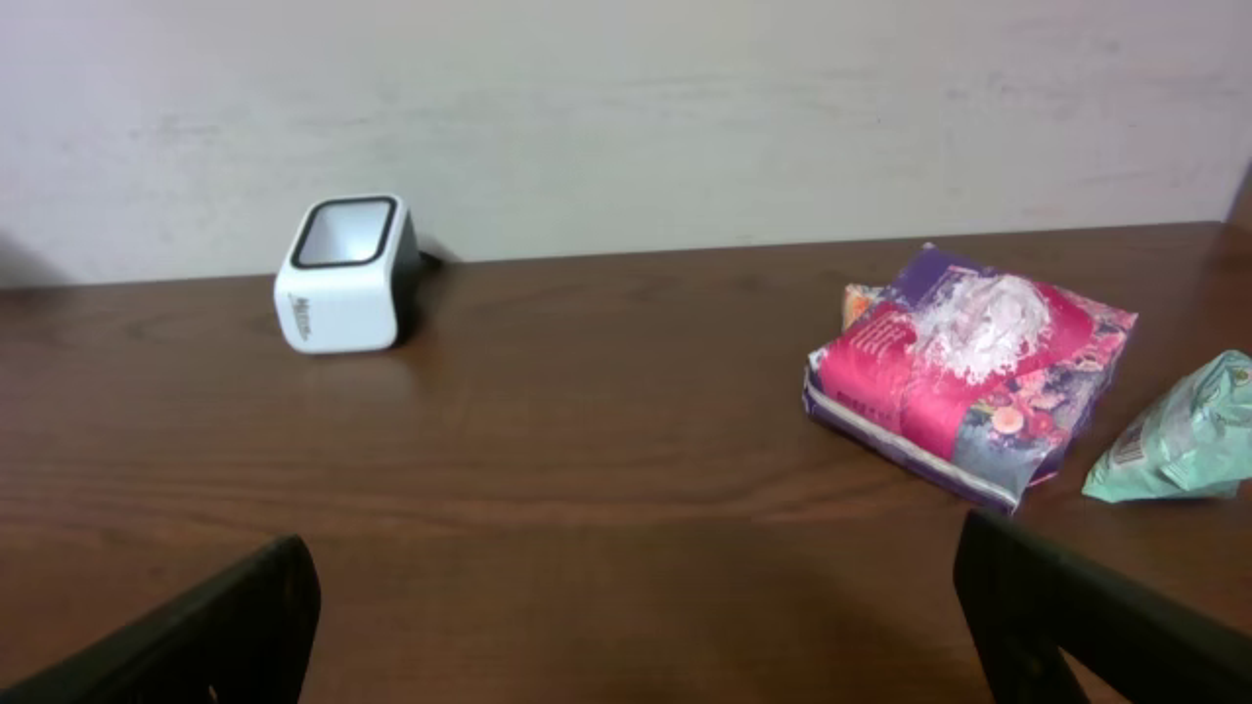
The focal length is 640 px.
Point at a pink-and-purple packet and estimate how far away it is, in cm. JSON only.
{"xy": [975, 427], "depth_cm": 29.7}
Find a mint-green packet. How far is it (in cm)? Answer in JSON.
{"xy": [1180, 456], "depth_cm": 28.9}
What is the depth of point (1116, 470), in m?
0.311
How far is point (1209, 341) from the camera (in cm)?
42.5
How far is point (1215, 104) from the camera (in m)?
0.537
